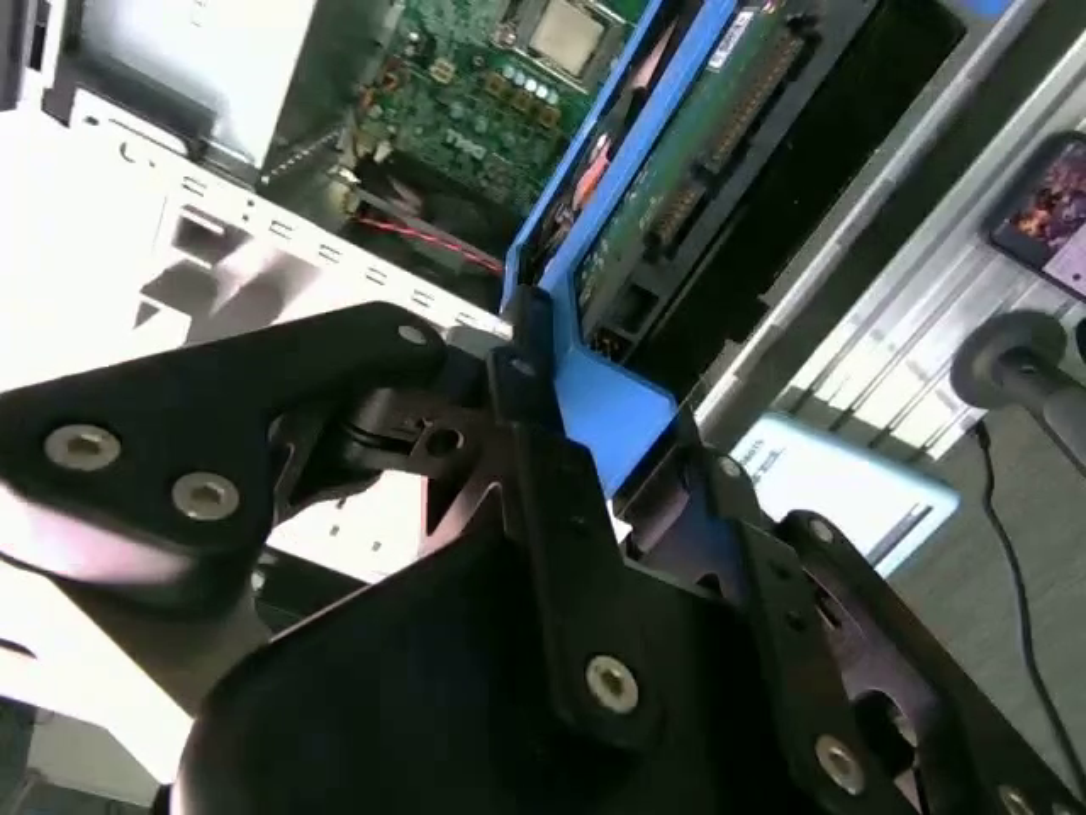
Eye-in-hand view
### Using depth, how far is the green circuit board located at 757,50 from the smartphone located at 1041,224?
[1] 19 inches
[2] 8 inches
[1] 19 inches

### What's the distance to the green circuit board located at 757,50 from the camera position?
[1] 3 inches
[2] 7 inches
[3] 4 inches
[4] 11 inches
[3] 4 inches

